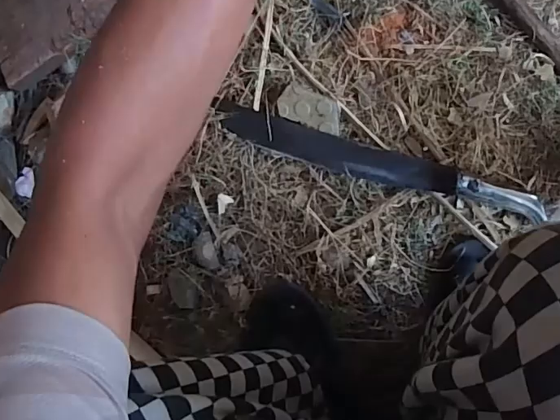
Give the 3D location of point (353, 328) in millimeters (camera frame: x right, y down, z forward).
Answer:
(86, 143, 588)

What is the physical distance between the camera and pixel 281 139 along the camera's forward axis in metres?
0.572

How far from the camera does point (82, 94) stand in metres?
0.229

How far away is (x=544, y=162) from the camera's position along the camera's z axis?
0.540 m

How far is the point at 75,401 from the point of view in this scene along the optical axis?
6.63 inches

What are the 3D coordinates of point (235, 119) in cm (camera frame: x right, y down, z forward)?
(-5.2, -10.3, 57.2)

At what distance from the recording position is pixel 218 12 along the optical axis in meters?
0.240

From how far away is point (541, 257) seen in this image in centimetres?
20.2

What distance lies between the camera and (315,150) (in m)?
0.573

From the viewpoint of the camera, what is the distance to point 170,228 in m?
0.591

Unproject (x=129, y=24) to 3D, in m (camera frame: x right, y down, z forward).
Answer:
(-0.075, -0.087, 0.222)

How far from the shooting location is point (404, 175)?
546 mm
